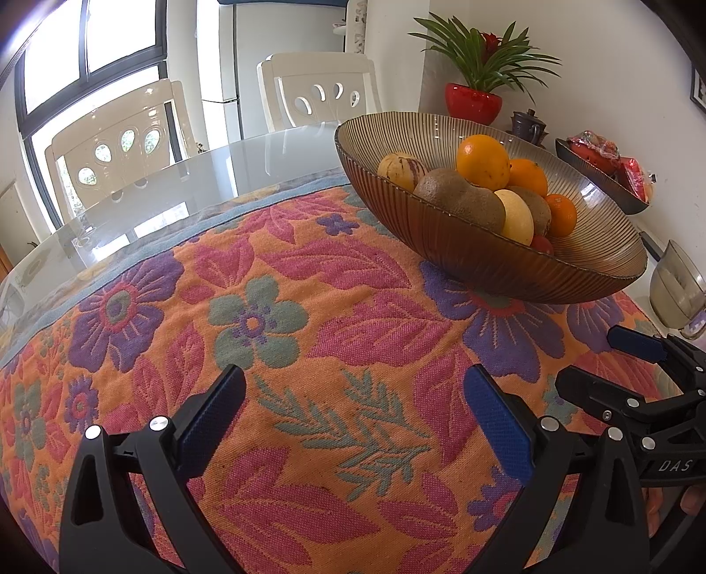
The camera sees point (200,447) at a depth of 64 mm.
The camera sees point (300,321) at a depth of 151 mm.
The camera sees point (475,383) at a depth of 93 mm.
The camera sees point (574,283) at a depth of 92 mm.
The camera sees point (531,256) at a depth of 90 mm.
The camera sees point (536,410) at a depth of 114 mm.
